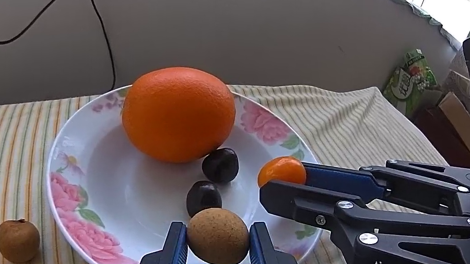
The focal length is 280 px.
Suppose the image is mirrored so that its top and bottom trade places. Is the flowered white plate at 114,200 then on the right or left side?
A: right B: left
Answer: B
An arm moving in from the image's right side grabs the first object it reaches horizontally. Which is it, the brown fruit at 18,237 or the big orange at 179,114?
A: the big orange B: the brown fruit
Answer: A
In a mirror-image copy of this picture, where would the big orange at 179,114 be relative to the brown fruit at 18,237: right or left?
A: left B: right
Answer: A
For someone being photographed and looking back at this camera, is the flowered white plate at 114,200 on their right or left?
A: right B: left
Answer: A
